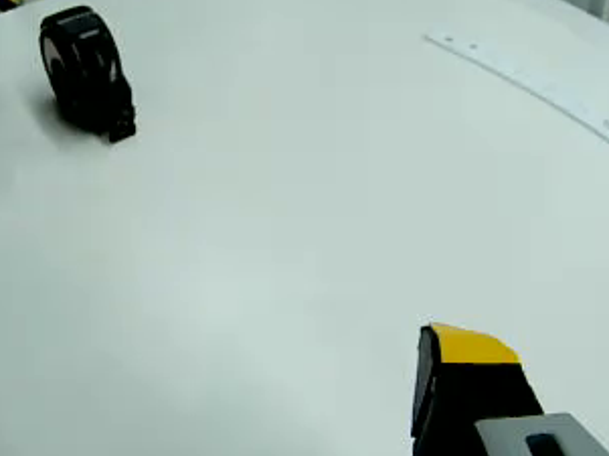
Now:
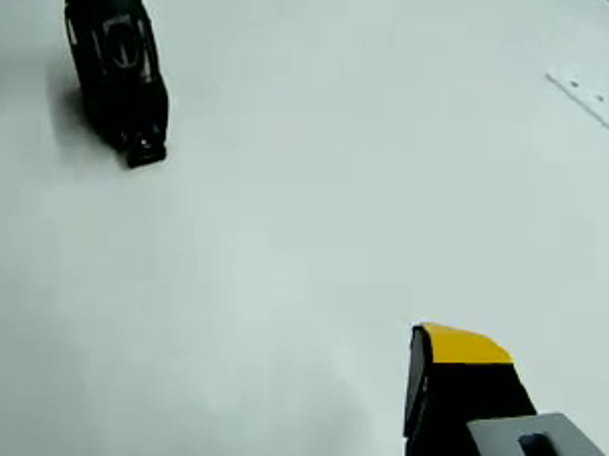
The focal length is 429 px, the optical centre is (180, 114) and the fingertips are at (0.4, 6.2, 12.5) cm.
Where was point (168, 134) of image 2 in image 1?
[132, 119]
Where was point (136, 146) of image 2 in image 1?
[113, 127]
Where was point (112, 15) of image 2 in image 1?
[84, 30]
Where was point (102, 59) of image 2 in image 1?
[82, 64]
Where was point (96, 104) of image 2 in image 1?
[74, 102]
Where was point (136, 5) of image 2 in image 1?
[99, 22]
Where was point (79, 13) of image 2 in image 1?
[57, 33]
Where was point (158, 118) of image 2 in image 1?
[126, 105]
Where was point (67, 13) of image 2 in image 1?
[44, 35]
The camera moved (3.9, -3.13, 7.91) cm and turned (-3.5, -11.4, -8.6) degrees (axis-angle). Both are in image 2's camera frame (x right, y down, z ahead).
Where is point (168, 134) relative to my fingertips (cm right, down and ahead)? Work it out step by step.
In image 1: (132, 119)
Lens distortion: small
With the camera's turn undone = (132, 119) rotated by (3.5, 11.4, 8.6) degrees = (219, 92)
Disparity in x = 219 - 168 = 51 px
Pixels from centre = 219 - 180 = 39 px
Depth = (focal length * move right - pixels from centre * move ahead) / disparity = (429 * 3.9 - 39 * 7.91) / 51 = (1673.1 - 308.49) / 51 = 1364.61 / 51 = 26.8 cm
Right of the camera = (x - centre x) * depth / focal length = (168 - 180) * 26.8 / 429 = -0.7 cm
Down from the camera = (y - centre y) * depth / focal length = (134 - 114) * 26.8 / 429 = 1.2 cm
Offset = (right, down, depth) - fingertips = (-0.7, 1.2, 26.8) - (0.4, 6.2, 12.5) = (-1.1, -5.0, 14.3) cm
Would closing now pinch that exact spot? no
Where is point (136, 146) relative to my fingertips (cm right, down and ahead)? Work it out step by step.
In image 1: (113, 127)
Lens distortion: small
With the camera's turn undone = (113, 127) rotated by (3.5, 11.4, 8.6) degrees = (199, 97)
Disparity in x = 199 - 136 = 63 px
Pixels from centre = 199 - 180 = 19 px
Depth = (focal length * move right - pixels from centre * move ahead) / disparity = (429 * 3.9 - 19 * 7.91) / 63 = (1673.1 - 150.29) / 63 = 1522.81 / 63 = 24.2 cm
Right of the camera = (x - centre x) * depth / focal length = (136 - 180) * 24.2 / 429 = -2.5 cm
Down from the camera = (y - centre y) * depth / focal length = (146 - 114) * 24.2 / 429 = 1.8 cm
Offset = (right, down, depth) - fingertips = (-2.5, 1.8, 24.2) - (0.4, 6.2, 12.5) = (-2.9, -4.4, 11.7) cm
Would closing now pinch that exact spot? no
